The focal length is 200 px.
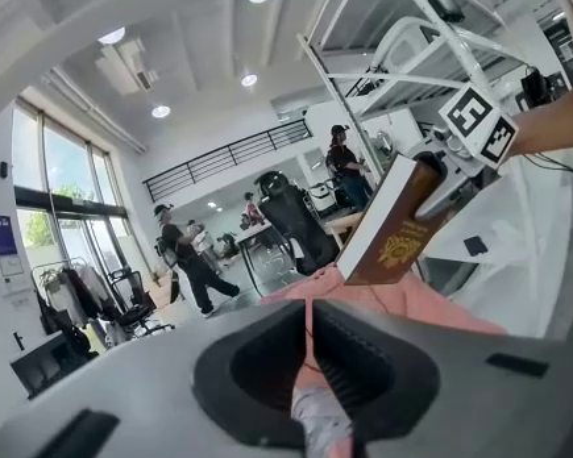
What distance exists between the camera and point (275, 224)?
60.56 inches

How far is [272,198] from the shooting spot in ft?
4.698

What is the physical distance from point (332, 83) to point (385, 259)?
36.56 inches

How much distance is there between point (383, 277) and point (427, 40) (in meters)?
0.909

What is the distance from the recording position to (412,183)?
0.241m

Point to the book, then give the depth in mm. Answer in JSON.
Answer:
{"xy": [393, 237], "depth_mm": 292}

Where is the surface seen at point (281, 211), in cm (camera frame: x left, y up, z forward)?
(4.0, 13.0, 146.3)

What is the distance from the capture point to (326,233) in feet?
4.709

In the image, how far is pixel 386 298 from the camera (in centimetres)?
77.7

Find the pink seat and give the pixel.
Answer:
(410,298)

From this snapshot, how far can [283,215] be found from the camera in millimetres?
1469

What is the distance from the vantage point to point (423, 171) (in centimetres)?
23.2

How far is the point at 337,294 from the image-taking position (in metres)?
0.859

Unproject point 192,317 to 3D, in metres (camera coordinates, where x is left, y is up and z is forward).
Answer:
(1.430, -1.386, 2.885)
